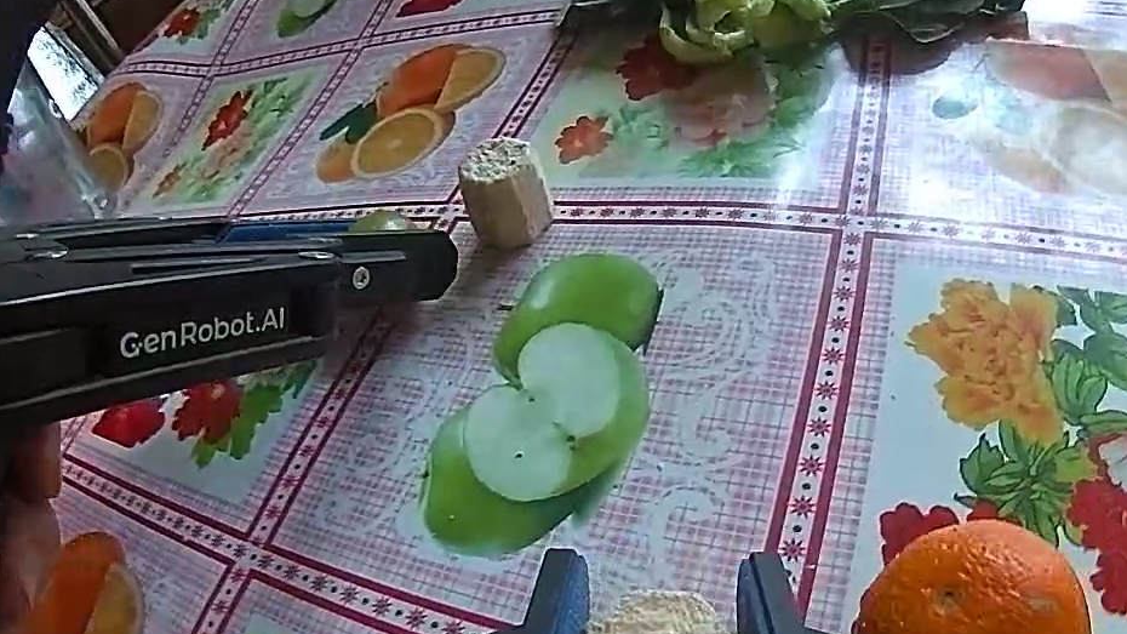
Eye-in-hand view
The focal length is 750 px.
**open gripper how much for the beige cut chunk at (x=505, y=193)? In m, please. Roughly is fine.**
0.02 metres

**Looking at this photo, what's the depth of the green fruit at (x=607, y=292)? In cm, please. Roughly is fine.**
19 centimetres

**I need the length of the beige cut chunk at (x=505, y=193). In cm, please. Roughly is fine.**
3 centimetres

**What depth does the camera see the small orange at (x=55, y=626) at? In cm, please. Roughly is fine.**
16 centimetres

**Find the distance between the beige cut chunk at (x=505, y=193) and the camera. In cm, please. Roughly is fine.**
19 centimetres

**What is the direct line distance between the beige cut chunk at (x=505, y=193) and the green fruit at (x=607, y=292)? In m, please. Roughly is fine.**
0.04 metres

